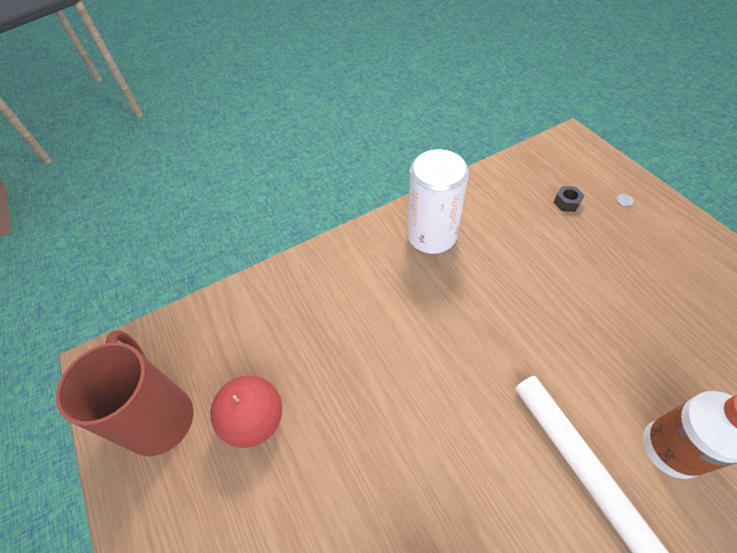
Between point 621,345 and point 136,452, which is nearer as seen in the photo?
point 136,452

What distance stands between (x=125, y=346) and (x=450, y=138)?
4.775ft

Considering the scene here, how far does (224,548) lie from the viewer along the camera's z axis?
401 mm

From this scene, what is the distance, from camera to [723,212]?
137.1cm

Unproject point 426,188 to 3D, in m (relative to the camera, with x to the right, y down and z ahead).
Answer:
(0.063, -0.097, 0.483)

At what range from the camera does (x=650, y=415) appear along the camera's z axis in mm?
449

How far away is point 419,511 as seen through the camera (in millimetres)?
410

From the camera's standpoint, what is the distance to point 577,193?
1.983 feet

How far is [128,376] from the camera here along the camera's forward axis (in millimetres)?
445

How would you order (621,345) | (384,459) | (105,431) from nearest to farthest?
1. (105,431)
2. (384,459)
3. (621,345)

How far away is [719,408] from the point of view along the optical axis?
1.151ft

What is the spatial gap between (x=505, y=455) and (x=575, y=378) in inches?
4.65

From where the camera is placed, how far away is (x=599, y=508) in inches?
15.94

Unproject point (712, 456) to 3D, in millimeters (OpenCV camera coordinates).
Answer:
(281, 147, 358)

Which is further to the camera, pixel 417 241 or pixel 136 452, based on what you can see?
pixel 417 241

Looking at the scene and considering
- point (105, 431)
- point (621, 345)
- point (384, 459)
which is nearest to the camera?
point (105, 431)

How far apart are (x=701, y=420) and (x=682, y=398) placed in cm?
11.4

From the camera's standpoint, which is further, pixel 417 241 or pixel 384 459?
pixel 417 241

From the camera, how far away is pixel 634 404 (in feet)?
1.498

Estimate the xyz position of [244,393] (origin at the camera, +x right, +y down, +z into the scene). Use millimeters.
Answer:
(-118, 111, 417)

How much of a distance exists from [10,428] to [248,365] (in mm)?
994

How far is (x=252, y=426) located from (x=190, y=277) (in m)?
1.021

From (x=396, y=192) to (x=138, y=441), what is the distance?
1.203 meters
